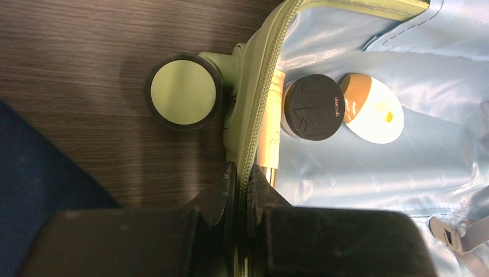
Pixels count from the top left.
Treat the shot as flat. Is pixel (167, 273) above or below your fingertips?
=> In the shot, pixel (167, 273) is below the fingertips.
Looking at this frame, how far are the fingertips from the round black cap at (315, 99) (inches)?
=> Distance is 4.5 inches.
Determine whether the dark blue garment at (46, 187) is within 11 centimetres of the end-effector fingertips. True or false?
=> false
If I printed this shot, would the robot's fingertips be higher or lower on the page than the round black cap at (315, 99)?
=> The robot's fingertips are lower in the shot.
